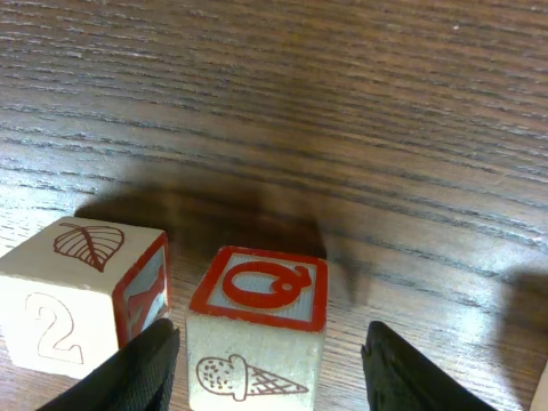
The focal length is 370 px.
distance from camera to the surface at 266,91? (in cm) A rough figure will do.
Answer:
Around 9cm.
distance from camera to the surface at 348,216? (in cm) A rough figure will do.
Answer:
Approximately 10cm.
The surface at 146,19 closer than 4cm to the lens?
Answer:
No
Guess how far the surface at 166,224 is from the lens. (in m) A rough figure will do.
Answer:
Around 0.10m.
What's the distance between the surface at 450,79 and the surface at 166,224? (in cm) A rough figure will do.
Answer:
That's roughly 8cm.
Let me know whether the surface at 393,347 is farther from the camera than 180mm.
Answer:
No
